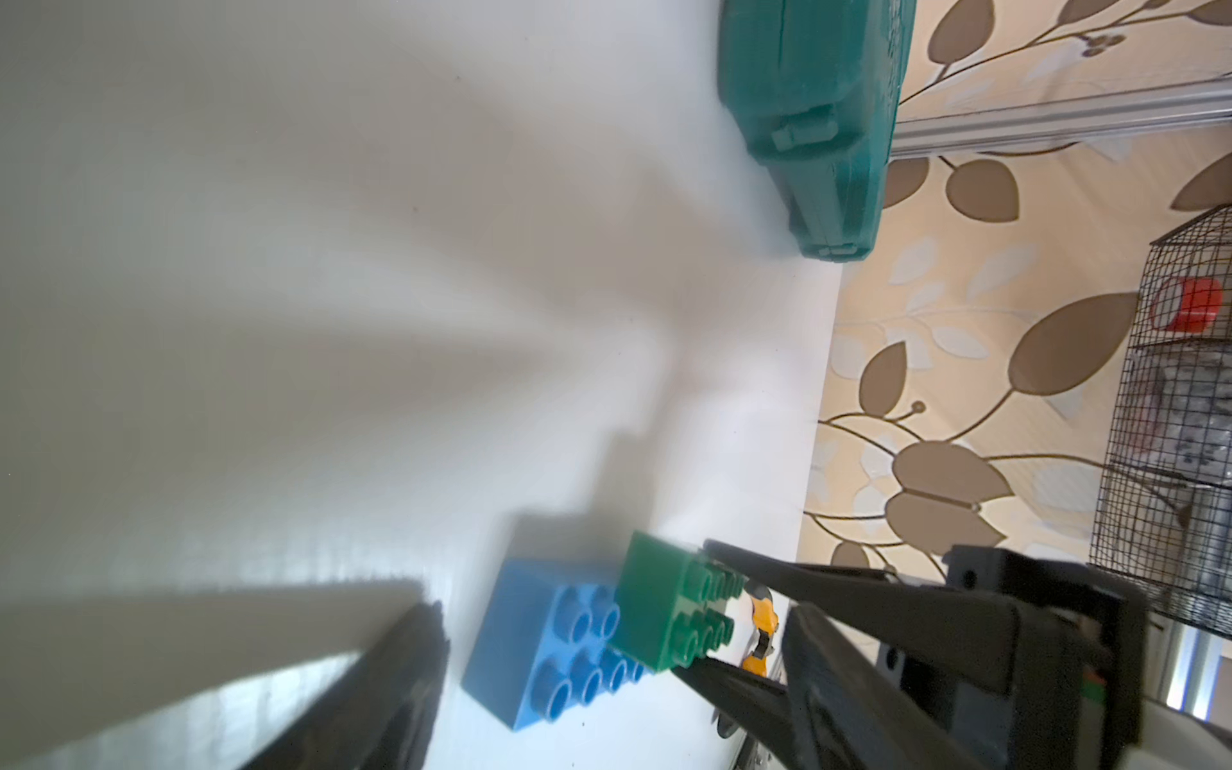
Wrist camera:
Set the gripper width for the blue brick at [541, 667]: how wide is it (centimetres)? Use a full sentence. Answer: A grasp on the blue brick at [541, 667] requires a jaw opening of about 4.2 cm.
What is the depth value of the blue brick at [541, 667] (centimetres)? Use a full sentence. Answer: The distance from the camera to the blue brick at [541, 667] is 10.4 cm.
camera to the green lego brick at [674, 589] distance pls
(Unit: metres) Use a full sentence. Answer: The depth of the green lego brick at [674, 589] is 0.128 m.
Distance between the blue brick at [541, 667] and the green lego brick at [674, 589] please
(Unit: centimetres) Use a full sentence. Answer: The segment joining the blue brick at [541, 667] and the green lego brick at [674, 589] has a length of 4.3 cm.
